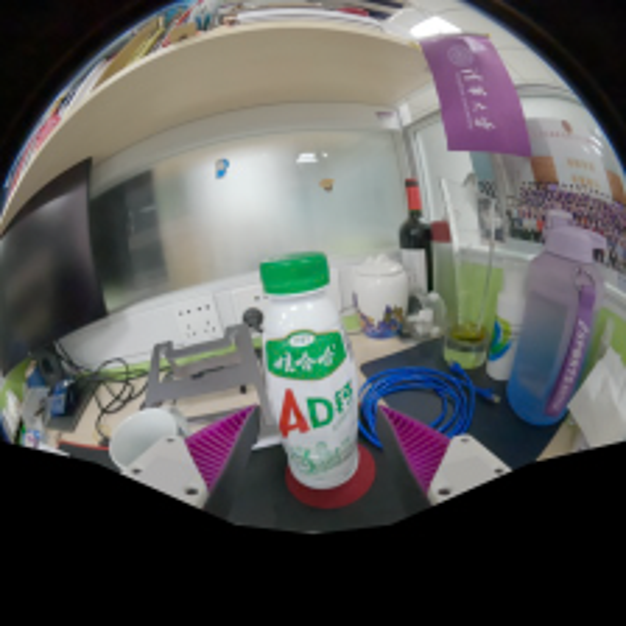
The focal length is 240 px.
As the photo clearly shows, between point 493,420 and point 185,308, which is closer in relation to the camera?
point 493,420

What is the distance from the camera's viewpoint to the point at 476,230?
0.888 feet

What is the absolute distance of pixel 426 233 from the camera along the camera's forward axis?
39.8 centimetres

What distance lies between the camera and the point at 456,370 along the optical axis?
0.29 meters

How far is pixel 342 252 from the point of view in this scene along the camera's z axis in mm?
476

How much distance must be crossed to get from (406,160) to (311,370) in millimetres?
507

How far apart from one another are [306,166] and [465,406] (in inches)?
18.42

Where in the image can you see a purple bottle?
[554,322]

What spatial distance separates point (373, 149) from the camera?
42.1 centimetres

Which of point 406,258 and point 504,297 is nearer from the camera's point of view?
point 504,297

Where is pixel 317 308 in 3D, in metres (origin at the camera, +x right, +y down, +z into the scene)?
(0.001, -0.001, 0.126)

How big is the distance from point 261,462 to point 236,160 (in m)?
0.47

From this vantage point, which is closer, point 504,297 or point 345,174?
point 504,297

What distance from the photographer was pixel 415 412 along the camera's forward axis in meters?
0.25

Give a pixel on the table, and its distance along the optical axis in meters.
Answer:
[498, 448], 0.163 meters

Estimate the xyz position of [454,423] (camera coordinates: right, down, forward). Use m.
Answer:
(0.153, 0.123, 0.215)

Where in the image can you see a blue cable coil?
(428, 395)

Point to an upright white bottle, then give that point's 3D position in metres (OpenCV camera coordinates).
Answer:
[314,378], at (0.000, 0.035, 0.125)

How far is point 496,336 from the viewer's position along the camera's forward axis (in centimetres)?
25.0

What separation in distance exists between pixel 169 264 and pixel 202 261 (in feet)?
0.23

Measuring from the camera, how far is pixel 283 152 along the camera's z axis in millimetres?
387
